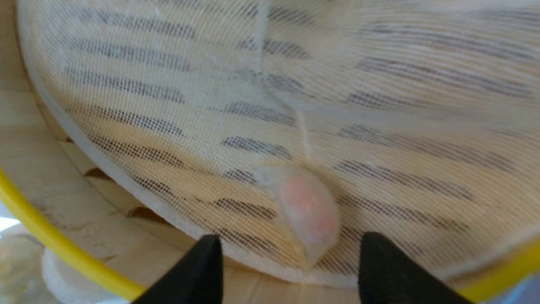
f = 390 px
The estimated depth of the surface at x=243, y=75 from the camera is 0.14 metres.
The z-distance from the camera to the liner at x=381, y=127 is 0.13 metres.
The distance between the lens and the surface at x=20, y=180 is 0.13 metres.
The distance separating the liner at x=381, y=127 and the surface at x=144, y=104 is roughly 0.09 metres.
